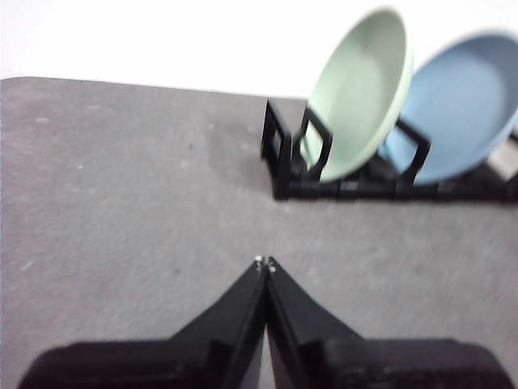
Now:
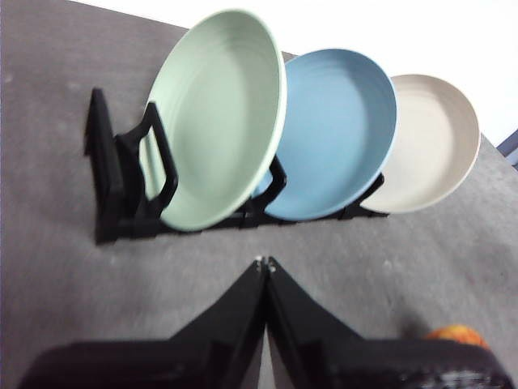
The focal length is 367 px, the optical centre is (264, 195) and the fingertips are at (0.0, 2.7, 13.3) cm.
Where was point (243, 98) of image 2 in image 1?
[380, 79]
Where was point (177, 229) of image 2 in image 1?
[334, 191]
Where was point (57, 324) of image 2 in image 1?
[250, 235]
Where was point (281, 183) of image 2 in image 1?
[425, 150]
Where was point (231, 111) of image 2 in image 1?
[371, 92]
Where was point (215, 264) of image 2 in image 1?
[372, 219]
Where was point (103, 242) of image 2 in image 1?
[278, 199]
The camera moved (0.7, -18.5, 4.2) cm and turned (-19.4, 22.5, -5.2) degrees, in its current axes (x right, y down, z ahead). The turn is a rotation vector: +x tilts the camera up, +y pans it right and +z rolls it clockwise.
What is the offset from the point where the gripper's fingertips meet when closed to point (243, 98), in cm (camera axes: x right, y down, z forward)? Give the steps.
In image 1: (380, 79)
Lens distortion: small
Corrected for the turn = (380, 79) rotated by (19.4, -22.5, 5.2) degrees = (255, -64)
Shift in y = -64 − 98 = -162 px
Pixels from centre = -64 − 195 = -259 px
Depth = (focal length × move down − pixels from centre × move ahead) ÷ shift = (367 × (-18.5) − (-259) × 4.2) ÷ (-162) = (-6789.5 − (-1087.8)) ÷ (-162) = -5701.7 ÷ (-162) = 35.2 cm
Right of the camera = (x − centre x) × depth ÷ focal length = (243 − 264) × 35.2 ÷ 367 = -2.0 cm
Down from the camera = (y − centre y) × depth ÷ focal length = (98 − 195) × 35.2 ÷ 367 = -9.3 cm
From the fingertips = (right, down, depth) − fingertips = (-2.0, -9.3, 35.2) − (0.0, 2.7, 13.3) = (-2.0, -12.0, 21.9) cm
Would closing now pinch that exact spot? no
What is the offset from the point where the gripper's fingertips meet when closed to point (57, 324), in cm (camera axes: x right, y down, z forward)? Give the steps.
In image 1: (250, 235)
Lens distortion: small
Corrected for the turn = (250, 235) rotated by (19.4, -22.5, 5.2) degrees = (94, 96)
Shift in y = 96 − 324 = -228 px
Pixels from centre = 96 − 195 = -99 px
Depth = (focal length × move down − pixels from centre × move ahead) ÷ shift = (367 × (-18.5) − (-99) × 4.2) ÷ (-228) = (-6789.5 − (-415.8)) ÷ (-228) = -6373.7 ÷ (-228) = 28.0 cm
Right of the camera = (x − centre x) × depth ÷ focal length = (57 − 264) × 28.0 ÷ 367 = -15.8 cm
Down from the camera = (y − centre y) × depth ÷ focal length = (324 − 195) × 28.0 ÷ 367 = 9.8 cm
From the fingertips = (right, down, depth) − fingertips = (-15.8, 9.8, 28.0) − (0.0, 2.7, 13.3) = (-15.8, 7.1, 14.7) cm
Would closing now pinch that exact spot? no
